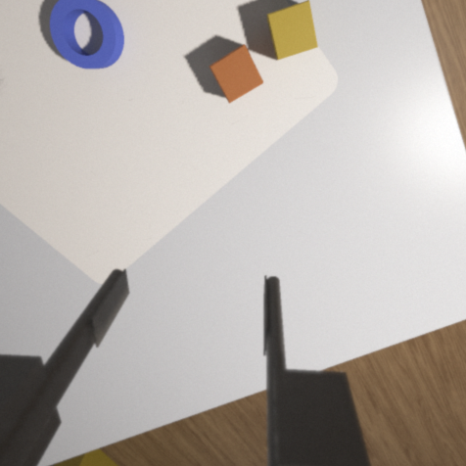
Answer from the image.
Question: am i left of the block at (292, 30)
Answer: Yes

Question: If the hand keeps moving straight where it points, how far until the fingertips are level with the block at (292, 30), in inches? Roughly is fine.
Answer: Approximately 8 inches.

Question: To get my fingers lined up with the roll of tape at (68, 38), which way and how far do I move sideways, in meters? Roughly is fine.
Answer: 0.14 meters to the left or so.

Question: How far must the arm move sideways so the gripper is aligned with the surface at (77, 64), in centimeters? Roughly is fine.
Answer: Approximately 13 centimeters to the left.

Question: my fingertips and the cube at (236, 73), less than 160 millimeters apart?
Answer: No

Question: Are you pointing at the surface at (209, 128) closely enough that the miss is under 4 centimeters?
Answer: Yes

